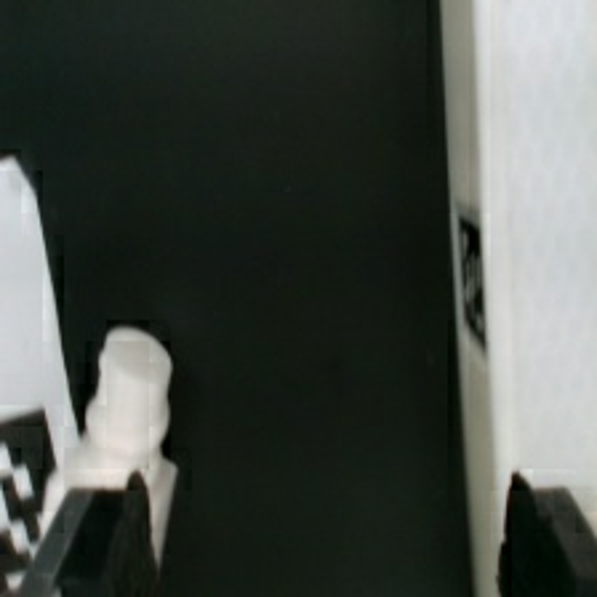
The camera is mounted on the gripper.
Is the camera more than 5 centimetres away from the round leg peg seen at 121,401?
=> Yes
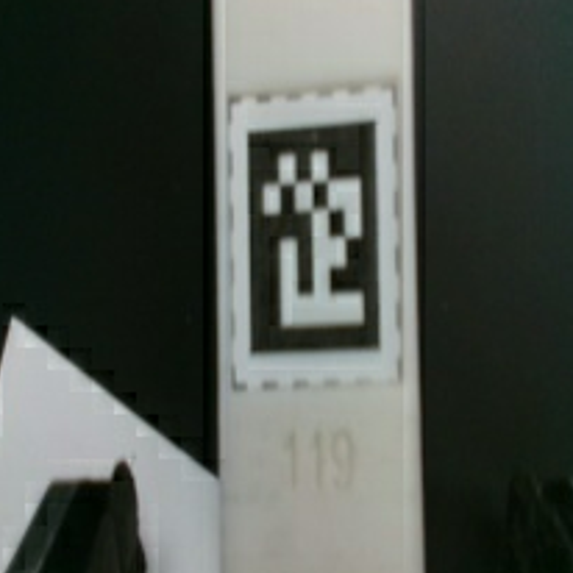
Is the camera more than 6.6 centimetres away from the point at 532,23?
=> Yes
